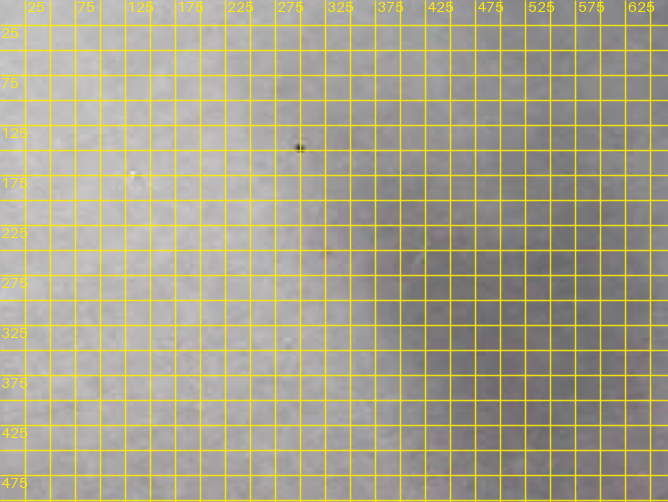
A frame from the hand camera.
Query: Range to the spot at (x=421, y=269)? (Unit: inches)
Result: 13.8 in.
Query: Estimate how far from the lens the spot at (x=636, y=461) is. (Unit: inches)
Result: 14.4 in.
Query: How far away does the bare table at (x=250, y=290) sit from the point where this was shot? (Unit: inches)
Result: 14.0 in.
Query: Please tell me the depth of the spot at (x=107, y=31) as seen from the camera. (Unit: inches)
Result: 13.1 in.
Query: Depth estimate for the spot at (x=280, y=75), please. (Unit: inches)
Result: 13.1 in.
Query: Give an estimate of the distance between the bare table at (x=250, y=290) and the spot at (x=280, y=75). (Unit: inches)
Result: 2.9 in.
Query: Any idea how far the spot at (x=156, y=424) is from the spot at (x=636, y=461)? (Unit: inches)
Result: 6.3 in.
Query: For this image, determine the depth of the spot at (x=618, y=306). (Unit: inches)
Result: 13.8 in.
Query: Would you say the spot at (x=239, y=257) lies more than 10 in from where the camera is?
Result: Yes.
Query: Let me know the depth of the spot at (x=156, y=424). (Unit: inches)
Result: 14.7 in.
